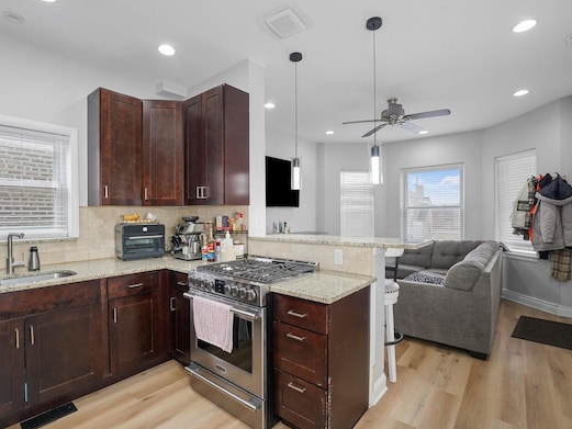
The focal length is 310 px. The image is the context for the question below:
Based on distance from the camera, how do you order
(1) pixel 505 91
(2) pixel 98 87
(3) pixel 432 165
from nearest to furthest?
(2) pixel 98 87
(1) pixel 505 91
(3) pixel 432 165

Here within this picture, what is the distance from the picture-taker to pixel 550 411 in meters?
2.15

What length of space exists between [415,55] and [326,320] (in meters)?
2.65

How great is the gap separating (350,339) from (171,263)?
5.59 ft

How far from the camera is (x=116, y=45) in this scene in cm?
269

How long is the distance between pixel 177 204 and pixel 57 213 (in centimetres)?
105

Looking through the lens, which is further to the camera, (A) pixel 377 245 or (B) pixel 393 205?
(B) pixel 393 205

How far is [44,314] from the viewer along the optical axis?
2073 millimetres

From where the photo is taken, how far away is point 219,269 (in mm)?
2345

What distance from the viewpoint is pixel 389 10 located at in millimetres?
2304

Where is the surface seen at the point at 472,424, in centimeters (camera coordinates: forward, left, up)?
(202, -120, -136)

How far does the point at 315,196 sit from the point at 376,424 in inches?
186

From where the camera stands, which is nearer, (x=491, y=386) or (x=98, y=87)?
(x=491, y=386)

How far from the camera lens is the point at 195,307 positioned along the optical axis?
2251mm

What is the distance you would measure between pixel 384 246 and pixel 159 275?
74.1 inches

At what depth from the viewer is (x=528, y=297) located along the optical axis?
4568 mm

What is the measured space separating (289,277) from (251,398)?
794 millimetres

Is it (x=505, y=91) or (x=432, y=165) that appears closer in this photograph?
(x=505, y=91)

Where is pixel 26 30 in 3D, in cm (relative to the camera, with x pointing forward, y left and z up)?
(243, 206, 147)

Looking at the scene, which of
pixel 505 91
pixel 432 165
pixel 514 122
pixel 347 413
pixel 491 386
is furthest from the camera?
pixel 432 165

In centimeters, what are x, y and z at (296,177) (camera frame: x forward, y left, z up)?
(296, -10, 36)

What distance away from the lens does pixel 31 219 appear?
265 centimetres

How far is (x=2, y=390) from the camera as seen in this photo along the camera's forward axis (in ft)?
6.24
